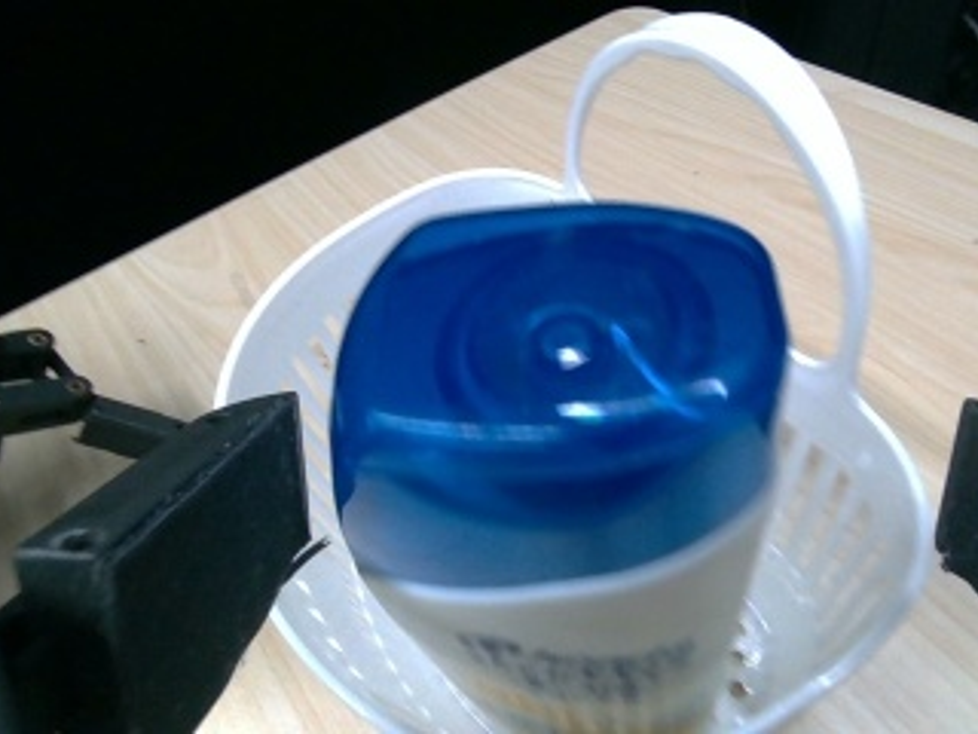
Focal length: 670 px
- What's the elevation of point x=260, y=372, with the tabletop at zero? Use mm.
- It's 95 mm up.
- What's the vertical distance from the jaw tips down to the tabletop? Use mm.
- The tips are 121 mm up.
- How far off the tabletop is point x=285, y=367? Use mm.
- Its height is 89 mm.
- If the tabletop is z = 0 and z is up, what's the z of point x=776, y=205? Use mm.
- It's 0 mm up.
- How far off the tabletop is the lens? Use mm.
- The camera is at 213 mm.
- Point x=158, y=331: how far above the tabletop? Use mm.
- Its height is 0 mm.
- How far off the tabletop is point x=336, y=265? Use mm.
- It's 97 mm up.
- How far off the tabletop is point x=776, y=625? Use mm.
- Its height is 19 mm.
